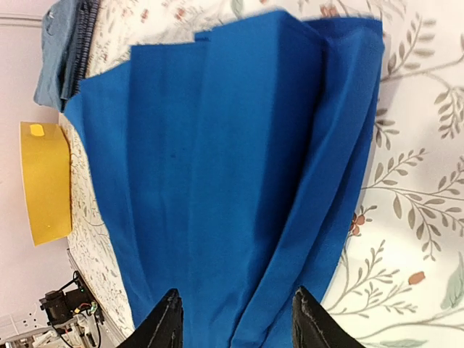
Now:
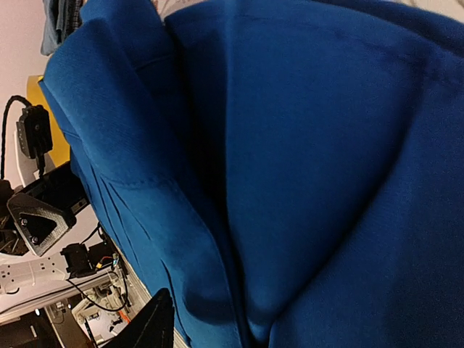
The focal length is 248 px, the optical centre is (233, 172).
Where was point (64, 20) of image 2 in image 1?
[69, 89]
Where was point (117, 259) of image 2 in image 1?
[96, 307]
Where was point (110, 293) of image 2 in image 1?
[70, 330]
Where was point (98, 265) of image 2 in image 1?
[76, 310]
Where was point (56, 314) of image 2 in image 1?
[19, 347]
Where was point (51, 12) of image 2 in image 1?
[57, 79]
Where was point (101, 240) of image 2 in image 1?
[77, 287]
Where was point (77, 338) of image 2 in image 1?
out of view
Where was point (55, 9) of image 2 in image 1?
[61, 76]
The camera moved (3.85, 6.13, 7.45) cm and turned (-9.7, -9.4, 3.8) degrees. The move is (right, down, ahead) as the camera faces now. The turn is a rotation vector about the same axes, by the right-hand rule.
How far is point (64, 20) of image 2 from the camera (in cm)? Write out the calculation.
In image 1: (69, 89)
Lens distortion: too large to triangulate
Estimated depth ≈ 28.4 cm
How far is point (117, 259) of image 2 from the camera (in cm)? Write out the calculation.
In image 1: (96, 307)
Lens distortion: too large to triangulate
Estimated depth ≈ 56.2 cm
